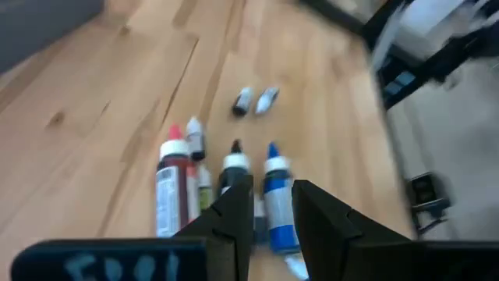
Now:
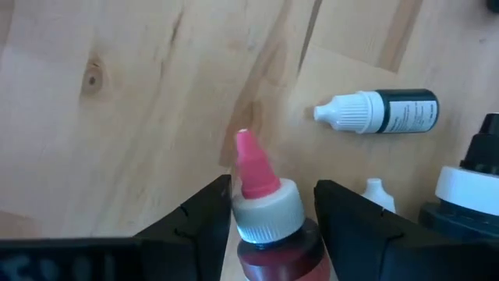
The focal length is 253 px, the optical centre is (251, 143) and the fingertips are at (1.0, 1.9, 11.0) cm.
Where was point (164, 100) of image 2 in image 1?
[95, 131]
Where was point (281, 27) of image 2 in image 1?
[156, 107]
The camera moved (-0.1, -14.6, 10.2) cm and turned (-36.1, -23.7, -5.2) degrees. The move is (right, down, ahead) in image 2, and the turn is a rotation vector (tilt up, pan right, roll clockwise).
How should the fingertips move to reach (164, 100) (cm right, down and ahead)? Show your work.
Same point in image 1: (95, 131)
Lens distortion: small
Corrected for the turn = (95, 131) rotated by (36.1, 23.7, 5.2) degrees = (206, -56)
Disparity in y = -56 - 100 = -156 px
Pixels from centre = -56 - 143 = -199 px
Depth = (focal length * move down - pixels from centre * move ahead) / disparity = (253 * (-14.6) - (-199) * 10.2) / (-156) = (-3693.8 - (-2029.8)) / (-156) = -1664 / (-156) = 10.7 cm
Right of the camera = (x - centre x) * depth / focal length = (164 - 251) * 10.7 / 253 = -3.7 cm
Down from the camera = (y - centre y) * depth / focal length = (100 - 143) * 10.7 / 253 = -1.8 cm
From the fingertips = (right, down, depth) - fingertips = (-3.7, -1.8, 10.7) - (1.0, 1.9, 11.0) = (-4.7, -3.7, -0.3) cm
Between the fingers? no
